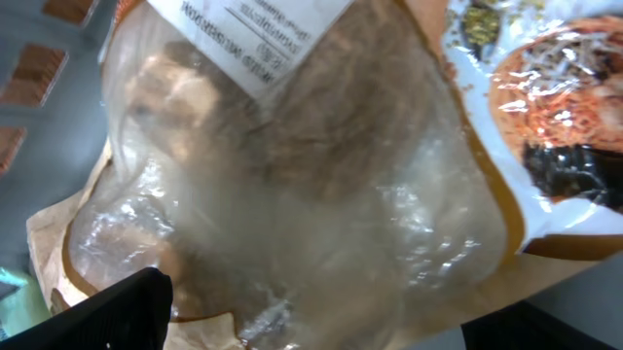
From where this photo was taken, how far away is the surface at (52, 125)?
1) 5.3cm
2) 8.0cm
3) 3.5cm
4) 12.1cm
4)
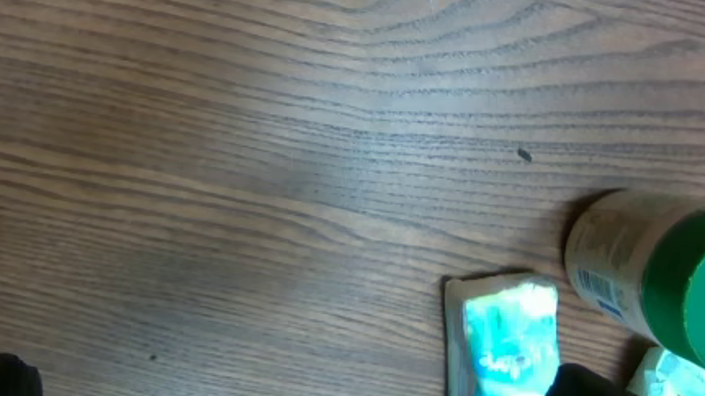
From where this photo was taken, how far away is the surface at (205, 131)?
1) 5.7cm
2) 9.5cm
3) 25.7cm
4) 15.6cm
3)
